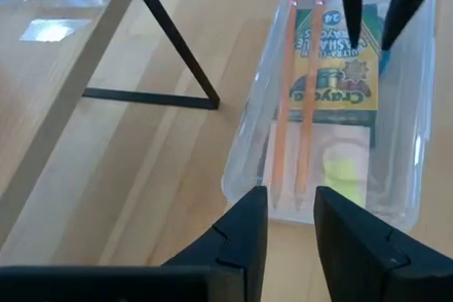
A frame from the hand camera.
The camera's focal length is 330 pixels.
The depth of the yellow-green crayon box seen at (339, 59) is 26.3 cm.
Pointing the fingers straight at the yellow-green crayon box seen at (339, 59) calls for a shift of 5.2 cm right and 3.3 cm up.
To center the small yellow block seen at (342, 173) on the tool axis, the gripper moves 4.9 cm right and 4.3 cm down.
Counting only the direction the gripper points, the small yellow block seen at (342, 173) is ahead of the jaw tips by 12.5 cm.
